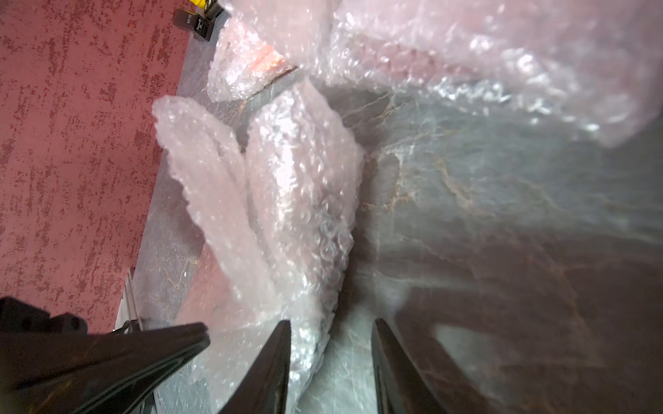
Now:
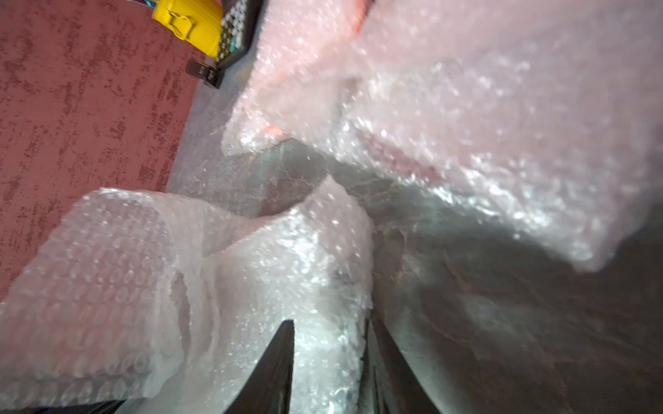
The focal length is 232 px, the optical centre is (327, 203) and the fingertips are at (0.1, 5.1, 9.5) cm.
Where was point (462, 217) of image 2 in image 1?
[466, 127]
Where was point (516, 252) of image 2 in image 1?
[527, 156]
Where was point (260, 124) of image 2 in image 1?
[246, 59]
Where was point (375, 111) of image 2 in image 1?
[367, 3]
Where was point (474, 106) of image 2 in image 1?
out of view
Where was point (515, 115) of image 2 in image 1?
out of view
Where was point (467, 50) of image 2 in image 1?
out of view
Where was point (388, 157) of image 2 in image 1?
[381, 61]
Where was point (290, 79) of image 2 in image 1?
out of view
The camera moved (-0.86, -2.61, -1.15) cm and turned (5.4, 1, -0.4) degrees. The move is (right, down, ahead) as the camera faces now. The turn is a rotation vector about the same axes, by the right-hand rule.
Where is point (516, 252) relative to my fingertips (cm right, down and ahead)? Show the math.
Match in image 1: (527, 156)
Lens distortion: small, but non-square pixels can throw off triangulation
Depth ≈ 9.6 cm
Right of the camera = (x - centre x) · depth / focal length = (516 - 327) · 9.6 / 232 = 7.8 cm
Down from the camera = (y - centre y) · depth / focal length = (252 - 203) · 9.6 / 232 = 2.0 cm
Offset = (right, down, depth) - fingertips = (7.8, 2.0, 9.6) - (0.1, 5.1, 9.5) = (7.7, -3.1, 0.1) cm
Is that point where the fingertips would close? no
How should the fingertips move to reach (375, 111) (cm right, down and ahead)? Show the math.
Match in image 1: (367, 3)
Lens distortion: small
Without the rotation = (367, 3) rotated by (-5.4, -1, 0.4) degrees = (361, 39)
Disparity in y = 39 - 111 = -72 px
Pixels from centre = 39 - 203 = -164 px
Depth = (focal length · move down - pixels from centre · move ahead) / disparity = (232 · (-2.61) - (-164) · (-1.15)) / (-72) = (-605.52 - 188.6) / (-72) = -794.12 / (-72) = 11.0 cm
Right of the camera ≈ 2.3 cm
Down from the camera ≈ -4.0 cm
Offset = (right, down, depth) - fingertips = (2.3, -4.0, 11.0) - (0.1, 5.1, 9.5) = (2.2, -9.1, 1.5) cm
Is that point where the fingertips would close? no
